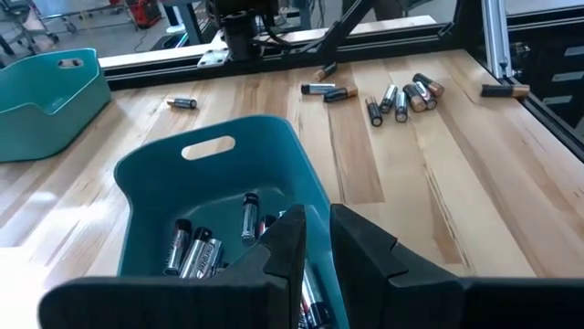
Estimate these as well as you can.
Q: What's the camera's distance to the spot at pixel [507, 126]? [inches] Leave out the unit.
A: 12.6
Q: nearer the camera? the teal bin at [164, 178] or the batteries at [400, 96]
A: teal bin
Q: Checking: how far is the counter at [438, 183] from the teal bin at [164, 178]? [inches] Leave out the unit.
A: 9.8
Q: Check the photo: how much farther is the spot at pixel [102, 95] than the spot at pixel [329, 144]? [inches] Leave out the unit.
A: 5.7
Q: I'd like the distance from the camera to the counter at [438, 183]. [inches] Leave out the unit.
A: 10.8
